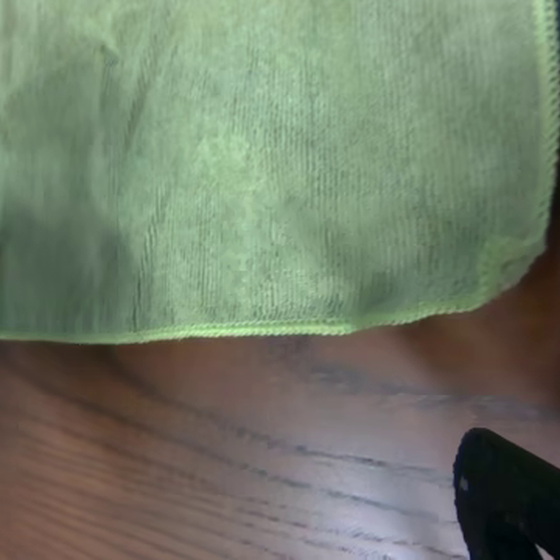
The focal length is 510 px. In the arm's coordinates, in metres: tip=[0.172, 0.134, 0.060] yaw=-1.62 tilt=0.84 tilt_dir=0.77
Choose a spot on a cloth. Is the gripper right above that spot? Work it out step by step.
Cloth: at (265, 165)
Going straight down, the gripper lands at: (361, 416)
Error right in the picture ≈ -0.032 m
Error up in the picture ≈ 0.083 m
Picture right, in the arm's axes = (cos(yaw), sin(yaw)) = (cos(-1.62), sin(-1.62)) = (-0.049, -0.999)
Picture up, in the arm's axes = (-sin(yaw), cos(yaw)) = (0.999, -0.049)
Move = error right · picture right + error up · picture up = -0.032 · (-0.049, -0.999) + 0.083 · (0.999, -0.049) = (0.084, 0.028) m
New position = tip + move = (0.172, 0.134) + (0.084, 0.028) = (0.256, 0.162) m
Length of the move = √(0.084² + 0.028²) = 0.089 m
Lined up (within 0.02 m)? 0.089 ≥ 0.02, so no
